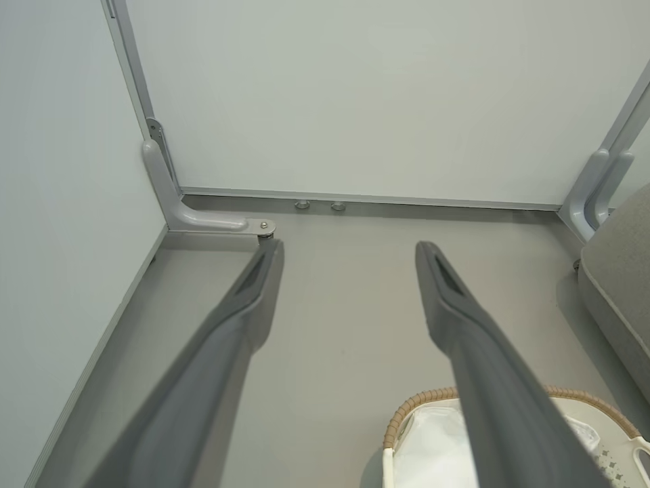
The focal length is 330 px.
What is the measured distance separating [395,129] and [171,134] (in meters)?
0.449

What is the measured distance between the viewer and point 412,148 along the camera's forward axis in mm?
688

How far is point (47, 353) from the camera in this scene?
0.371m

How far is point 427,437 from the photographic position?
15.19 inches

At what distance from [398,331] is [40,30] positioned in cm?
63.3

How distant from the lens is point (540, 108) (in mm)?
629

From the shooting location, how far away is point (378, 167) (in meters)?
0.718

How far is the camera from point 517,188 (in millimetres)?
760

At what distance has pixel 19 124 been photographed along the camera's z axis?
12.47 inches

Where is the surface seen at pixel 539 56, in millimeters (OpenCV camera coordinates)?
(392, -342, 564)

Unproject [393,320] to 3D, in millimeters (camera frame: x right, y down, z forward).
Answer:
(129, 143, 617)

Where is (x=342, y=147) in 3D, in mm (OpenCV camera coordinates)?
(37, -202, 686)

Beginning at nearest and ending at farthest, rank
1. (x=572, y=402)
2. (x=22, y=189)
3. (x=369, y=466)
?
(x=22, y=189) < (x=572, y=402) < (x=369, y=466)

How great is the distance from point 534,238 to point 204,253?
79.1cm

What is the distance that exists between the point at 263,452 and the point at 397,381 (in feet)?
0.735

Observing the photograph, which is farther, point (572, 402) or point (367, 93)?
point (367, 93)

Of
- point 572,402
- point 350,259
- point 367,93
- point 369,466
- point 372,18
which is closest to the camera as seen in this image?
point 572,402

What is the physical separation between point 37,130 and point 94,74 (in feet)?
0.419

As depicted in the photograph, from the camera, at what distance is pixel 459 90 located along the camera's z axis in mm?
607

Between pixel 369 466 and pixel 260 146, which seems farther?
pixel 260 146

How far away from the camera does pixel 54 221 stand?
373 mm

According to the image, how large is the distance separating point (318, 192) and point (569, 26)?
56.4 cm
